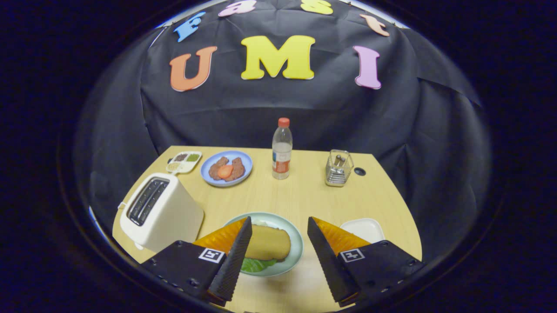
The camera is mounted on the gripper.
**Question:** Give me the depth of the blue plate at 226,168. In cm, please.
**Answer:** ~48.8 cm

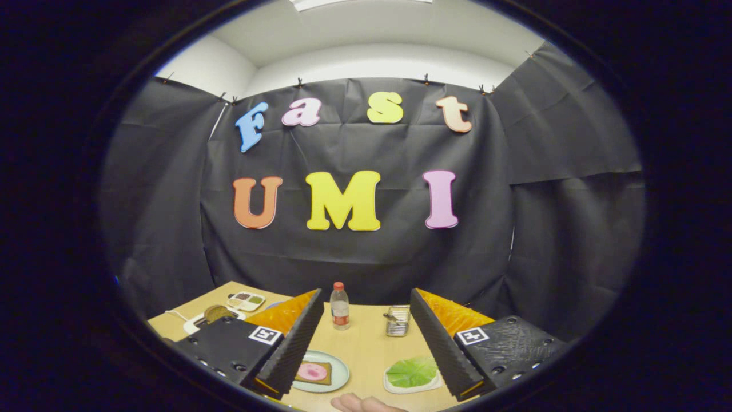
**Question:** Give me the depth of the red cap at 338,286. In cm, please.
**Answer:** ~50.7 cm

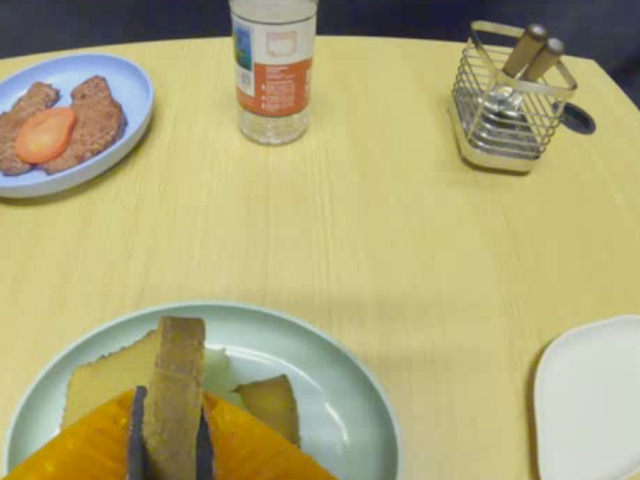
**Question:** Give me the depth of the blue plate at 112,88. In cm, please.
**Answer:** ~39.2 cm

